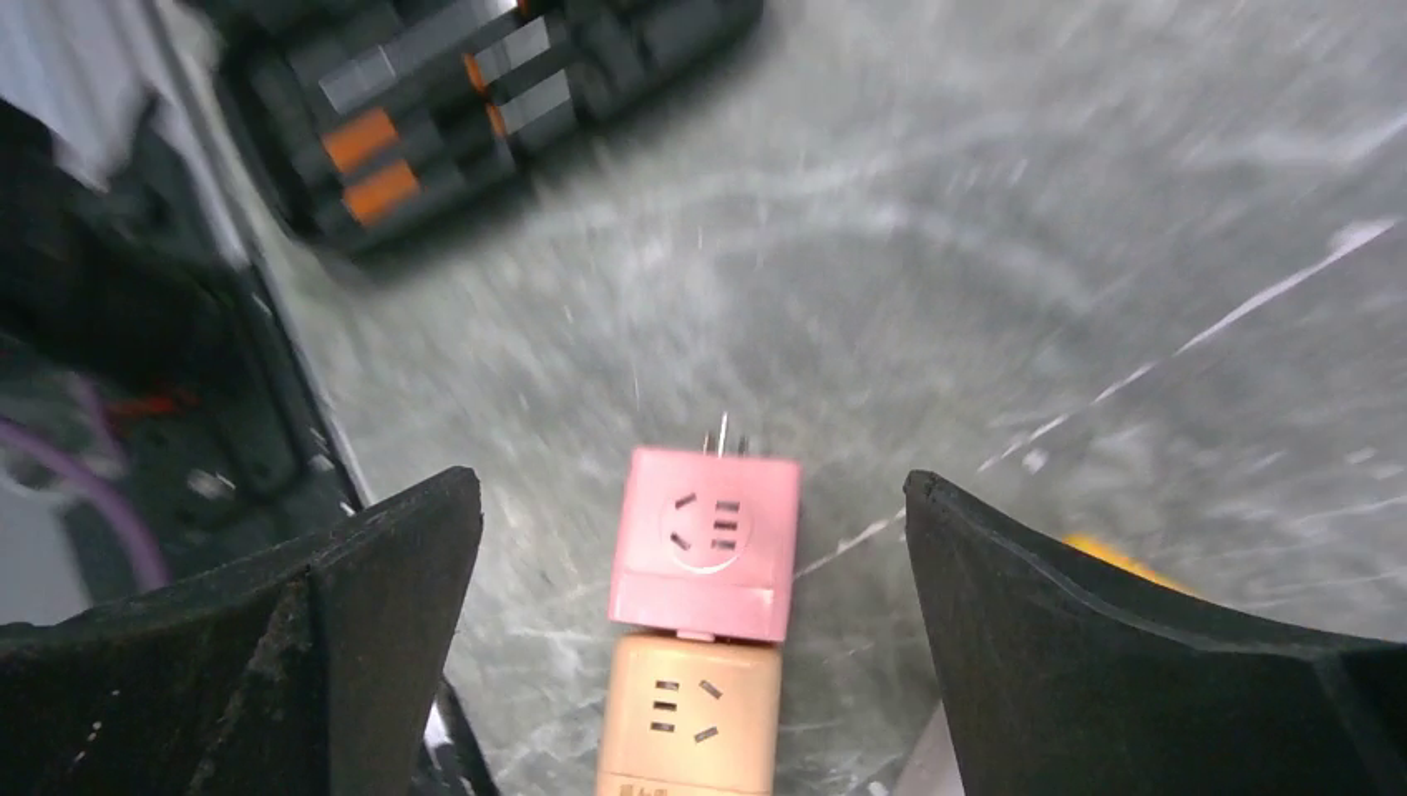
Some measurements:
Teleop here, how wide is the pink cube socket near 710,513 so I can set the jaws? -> Best guess: 5.9 centimeters.
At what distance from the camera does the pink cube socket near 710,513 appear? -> 24.1 centimeters.
